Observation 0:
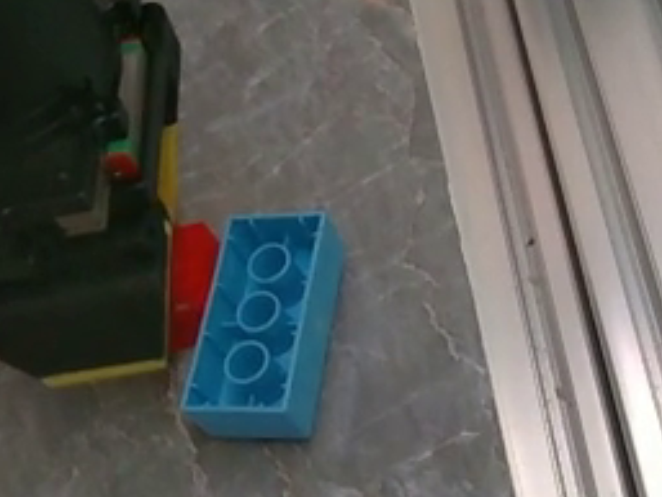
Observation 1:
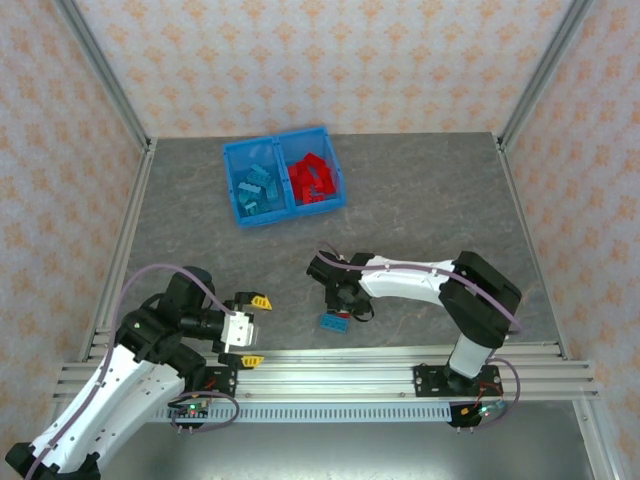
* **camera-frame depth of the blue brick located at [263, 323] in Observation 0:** 0.294 meters
